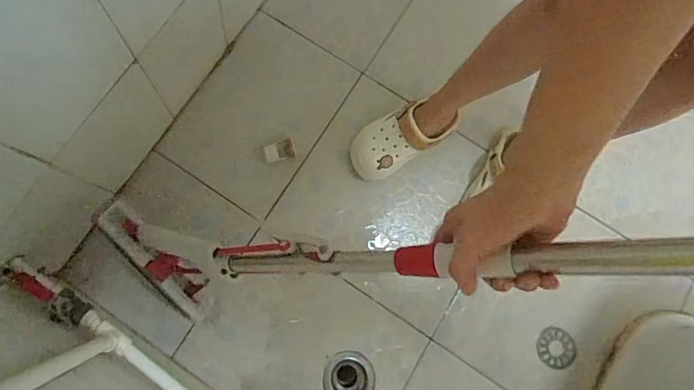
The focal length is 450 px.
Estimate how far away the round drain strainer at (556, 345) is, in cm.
88.0
